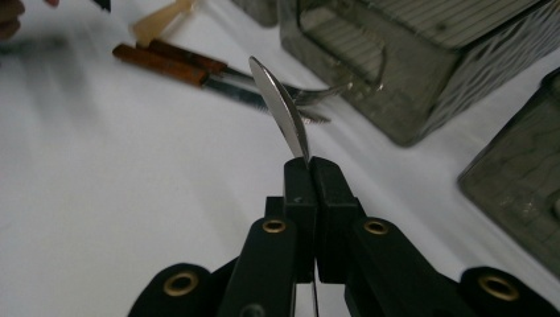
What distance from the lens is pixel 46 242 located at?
6.77 inches

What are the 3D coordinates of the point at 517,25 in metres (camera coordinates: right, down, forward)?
(0.115, -0.064, 0.139)

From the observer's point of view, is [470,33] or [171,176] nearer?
[171,176]

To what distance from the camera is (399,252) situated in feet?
0.198

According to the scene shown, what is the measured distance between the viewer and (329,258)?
3.02 inches

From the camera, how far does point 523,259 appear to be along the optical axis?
14.6cm

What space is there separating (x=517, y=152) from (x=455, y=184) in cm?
4.3

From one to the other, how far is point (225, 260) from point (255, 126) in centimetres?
9.5

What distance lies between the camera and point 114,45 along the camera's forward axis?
281mm

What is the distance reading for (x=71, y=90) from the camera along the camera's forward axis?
0.816 feet

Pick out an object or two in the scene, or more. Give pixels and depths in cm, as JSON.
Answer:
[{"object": "metal spoon", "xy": [281, 108], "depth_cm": 10.7}]

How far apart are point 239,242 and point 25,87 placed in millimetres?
251

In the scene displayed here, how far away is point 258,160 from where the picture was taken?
0.626 ft

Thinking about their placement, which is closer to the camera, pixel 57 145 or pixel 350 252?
pixel 350 252

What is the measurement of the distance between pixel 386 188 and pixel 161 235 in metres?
0.136

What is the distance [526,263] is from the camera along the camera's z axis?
14.5cm

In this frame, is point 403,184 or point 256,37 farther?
point 256,37

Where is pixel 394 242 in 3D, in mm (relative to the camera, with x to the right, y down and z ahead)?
(25, 19, 64)
